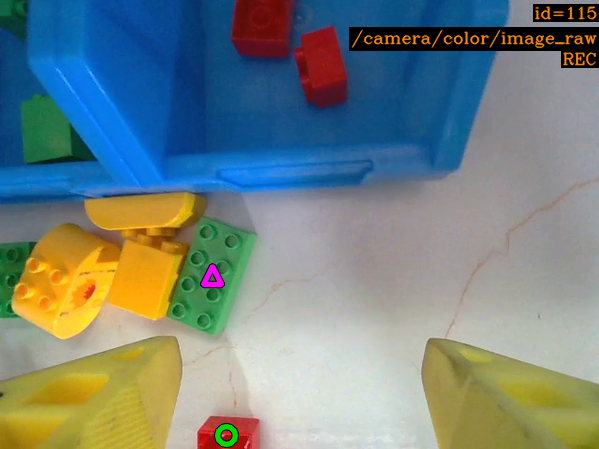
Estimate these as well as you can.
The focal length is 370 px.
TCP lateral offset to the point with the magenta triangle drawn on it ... 52 mm left.
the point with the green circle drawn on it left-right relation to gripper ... Left.
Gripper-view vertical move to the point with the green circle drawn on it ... Down.
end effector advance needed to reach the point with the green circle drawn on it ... 59 mm.
